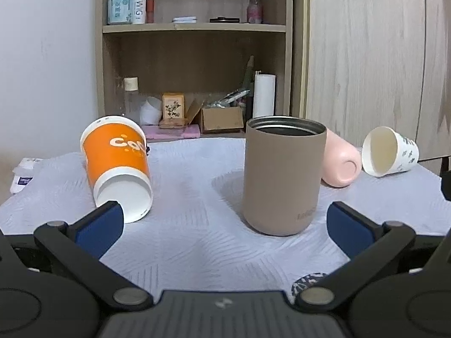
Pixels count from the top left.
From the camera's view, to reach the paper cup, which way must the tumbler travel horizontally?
Left
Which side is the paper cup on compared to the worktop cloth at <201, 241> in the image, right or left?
Left
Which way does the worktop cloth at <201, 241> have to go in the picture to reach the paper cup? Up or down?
Up
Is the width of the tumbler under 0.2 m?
Yes
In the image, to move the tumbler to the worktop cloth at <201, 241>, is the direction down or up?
Down
